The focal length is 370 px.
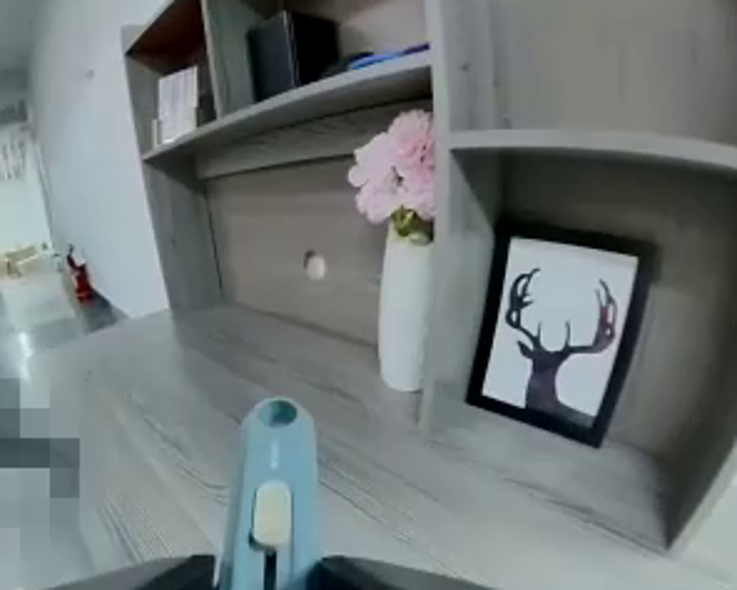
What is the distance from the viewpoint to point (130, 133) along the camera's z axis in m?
1.092

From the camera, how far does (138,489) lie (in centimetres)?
26.9

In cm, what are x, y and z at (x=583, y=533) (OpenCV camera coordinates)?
(18.4, 17.7, 25.7)

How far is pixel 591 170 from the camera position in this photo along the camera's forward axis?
34.9 cm

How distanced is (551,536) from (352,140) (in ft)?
1.567

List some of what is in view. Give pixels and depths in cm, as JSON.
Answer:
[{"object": "slim light-blue utility knife", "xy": [262, 551], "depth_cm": 9.3}]

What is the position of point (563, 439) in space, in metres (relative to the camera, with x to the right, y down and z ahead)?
(0.212, 0.141, 0.374)

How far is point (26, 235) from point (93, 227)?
2307mm

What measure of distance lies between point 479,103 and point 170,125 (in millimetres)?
558

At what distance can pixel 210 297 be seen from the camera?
80.2 centimetres

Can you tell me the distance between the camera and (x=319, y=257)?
614mm

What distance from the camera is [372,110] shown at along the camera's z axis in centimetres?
45.7

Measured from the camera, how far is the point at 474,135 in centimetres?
28.3

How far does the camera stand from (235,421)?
0.384m

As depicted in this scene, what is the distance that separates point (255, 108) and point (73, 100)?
1937 mm

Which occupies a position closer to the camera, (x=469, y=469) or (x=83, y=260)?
(x=469, y=469)

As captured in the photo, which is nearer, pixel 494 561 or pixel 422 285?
pixel 494 561

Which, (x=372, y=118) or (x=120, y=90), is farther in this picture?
(x=120, y=90)
